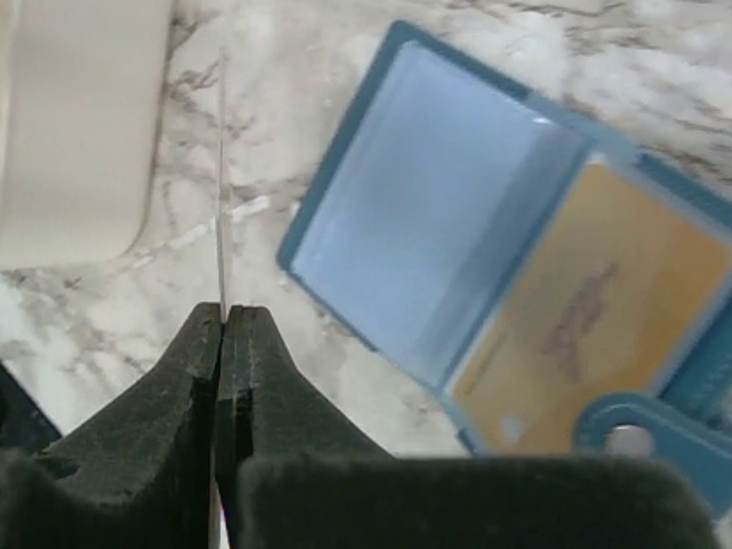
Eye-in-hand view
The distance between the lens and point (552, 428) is 218 millimetres.
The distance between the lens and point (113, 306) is 365 millimetres.
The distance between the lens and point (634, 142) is 225 millimetres.
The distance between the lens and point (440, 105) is 248 millimetres.
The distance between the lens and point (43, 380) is 402 millimetres.
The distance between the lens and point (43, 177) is 289 millimetres.
